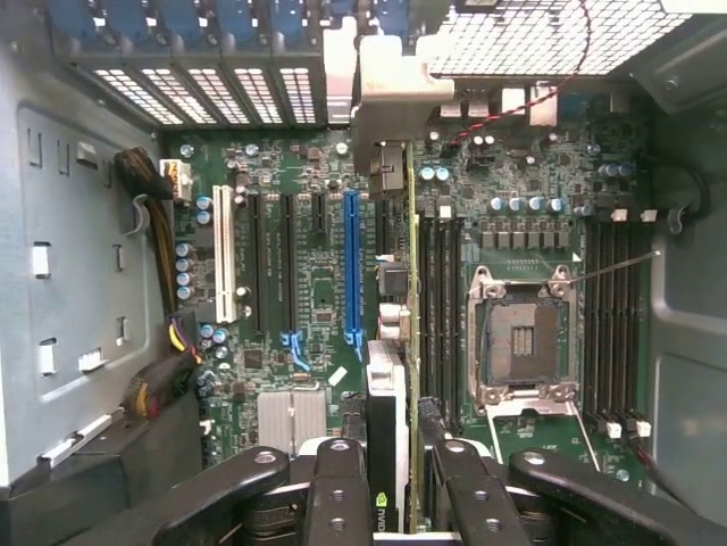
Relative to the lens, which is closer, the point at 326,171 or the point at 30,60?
the point at 30,60

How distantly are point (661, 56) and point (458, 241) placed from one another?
0.145 meters

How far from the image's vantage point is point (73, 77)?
19.5 cm

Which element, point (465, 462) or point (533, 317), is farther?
point (533, 317)

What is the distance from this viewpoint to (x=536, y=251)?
30.3 cm

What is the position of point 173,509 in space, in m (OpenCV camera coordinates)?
(-0.035, 0.042, 0.082)

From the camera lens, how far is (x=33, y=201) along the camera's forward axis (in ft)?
0.556

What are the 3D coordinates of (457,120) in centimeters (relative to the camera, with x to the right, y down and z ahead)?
(6.1, -10.2, 28.8)

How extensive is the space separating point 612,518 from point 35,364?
19.1cm

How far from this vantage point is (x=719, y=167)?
255 millimetres

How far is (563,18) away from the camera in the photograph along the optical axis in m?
0.197

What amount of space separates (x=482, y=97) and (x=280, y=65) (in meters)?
0.143

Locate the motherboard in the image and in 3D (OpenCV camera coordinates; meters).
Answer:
[318, 172], at (-0.029, -0.070, 0.294)

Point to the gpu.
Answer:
(391, 342)

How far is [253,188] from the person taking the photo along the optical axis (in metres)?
0.293

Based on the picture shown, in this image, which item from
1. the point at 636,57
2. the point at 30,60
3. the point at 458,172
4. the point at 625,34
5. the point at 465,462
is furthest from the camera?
the point at 458,172

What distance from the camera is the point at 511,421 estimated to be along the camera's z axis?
0.310 m

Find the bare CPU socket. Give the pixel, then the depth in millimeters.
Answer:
(523, 342), 305 millimeters

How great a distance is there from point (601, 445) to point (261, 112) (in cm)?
31.7

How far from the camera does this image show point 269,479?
9.5 centimetres
